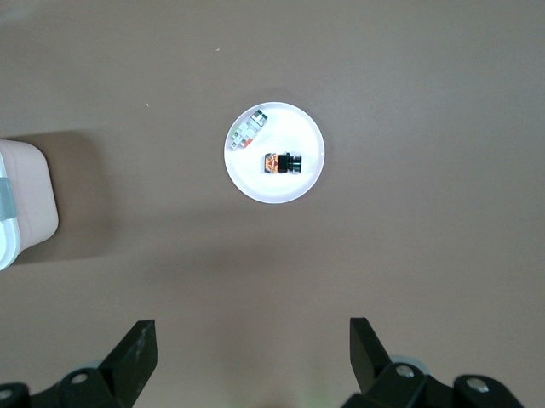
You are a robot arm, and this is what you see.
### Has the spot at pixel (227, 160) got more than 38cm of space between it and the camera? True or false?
True

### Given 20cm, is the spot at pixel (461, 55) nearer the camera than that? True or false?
False

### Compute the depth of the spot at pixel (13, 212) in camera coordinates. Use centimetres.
51.6cm

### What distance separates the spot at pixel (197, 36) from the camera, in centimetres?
59.6cm

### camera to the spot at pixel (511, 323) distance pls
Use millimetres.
644mm

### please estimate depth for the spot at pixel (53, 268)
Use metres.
0.683m

